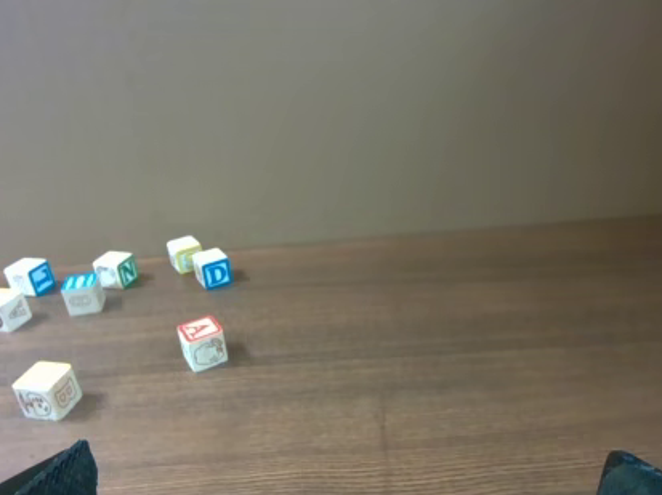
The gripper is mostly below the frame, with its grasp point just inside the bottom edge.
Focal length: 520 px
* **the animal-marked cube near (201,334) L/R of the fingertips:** left
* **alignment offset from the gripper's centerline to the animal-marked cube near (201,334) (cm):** left by 12.0 / down by 13.9
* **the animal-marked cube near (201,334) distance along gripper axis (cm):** 29.3
